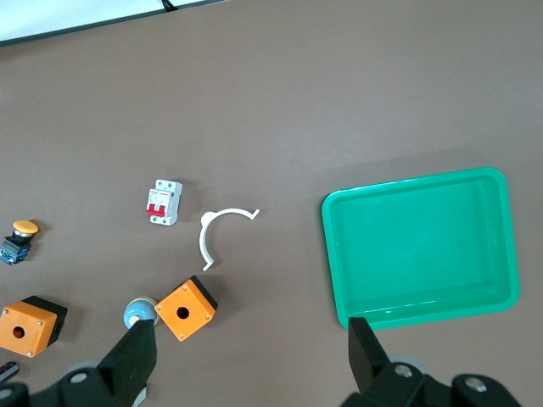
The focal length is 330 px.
The physical width of the green tray at (421, 248) comes out to 13.2 in.
